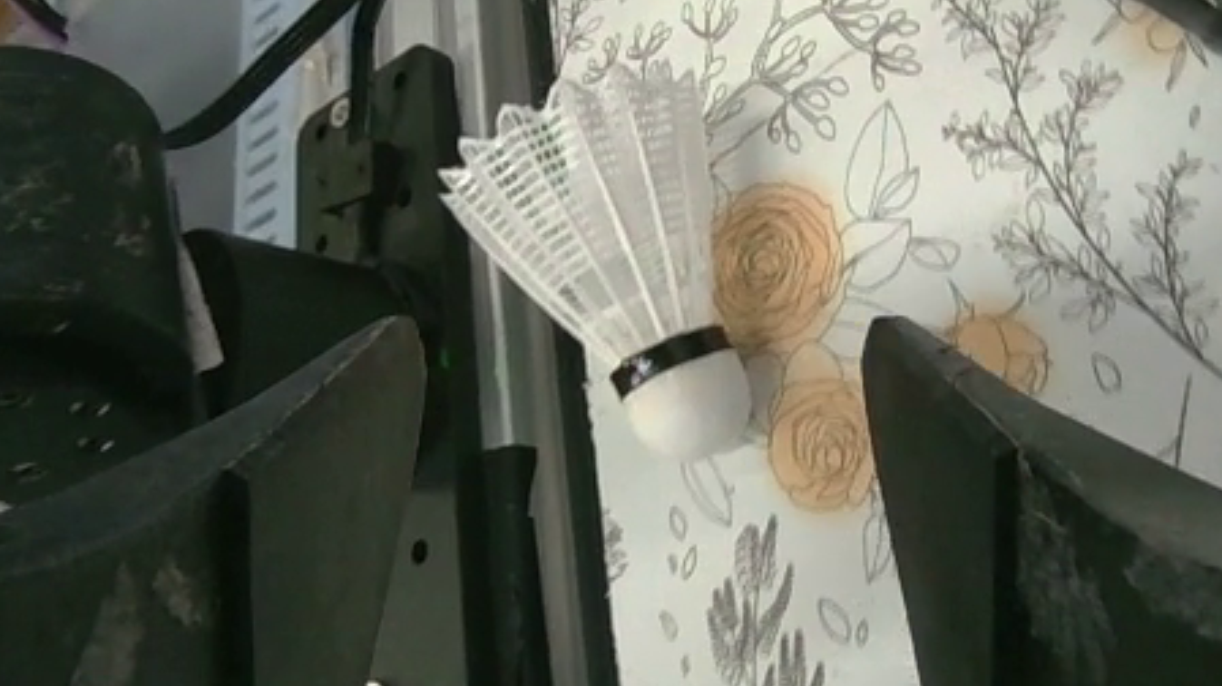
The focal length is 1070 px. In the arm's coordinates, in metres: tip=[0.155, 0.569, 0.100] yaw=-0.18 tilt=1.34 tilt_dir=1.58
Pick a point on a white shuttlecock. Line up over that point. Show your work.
White shuttlecock: pixel (586, 197)
Where the gripper would land: (897, 435)
Gap right in the image ≈ -0.041 m
Gap up in the image ≈ 0.046 m
Image right, in the arm's axes = (cos(yaw), sin(yaw)) = (cos(-0.18), sin(-0.18)) = (0.984, -0.179)
Image up, in the arm's axes = (-sin(yaw), cos(yaw)) = (0.179, 0.984)
Move = gap right * image right + gap up * image up = -0.041 * (0.984, -0.179) + 0.046 * (0.179, 0.984) = (-0.032, 0.053) m
Target = tip + move = (0.155, 0.569) + (-0.032, 0.053) = (0.123, 0.622) m
Length of the move = sqrt((-0.032)^2 + 0.053^2) = 0.062 m
Lined up to begin with (within 0.02 m)? 0.062 >= 0.02, so no
